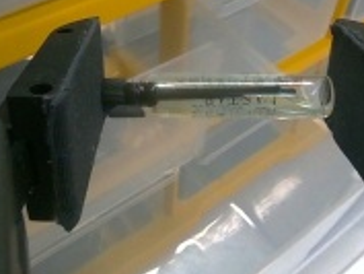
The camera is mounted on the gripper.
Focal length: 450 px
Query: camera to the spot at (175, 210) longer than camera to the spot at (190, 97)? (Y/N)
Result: Y.
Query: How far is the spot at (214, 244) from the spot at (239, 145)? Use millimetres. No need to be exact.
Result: 71 millimetres.
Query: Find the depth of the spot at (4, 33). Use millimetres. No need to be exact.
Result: 126 millimetres.
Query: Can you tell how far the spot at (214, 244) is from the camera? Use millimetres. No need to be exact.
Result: 319 millimetres.
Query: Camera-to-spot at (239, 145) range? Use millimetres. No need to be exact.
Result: 321 millimetres.
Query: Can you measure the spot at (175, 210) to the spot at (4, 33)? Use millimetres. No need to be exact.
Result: 203 millimetres.
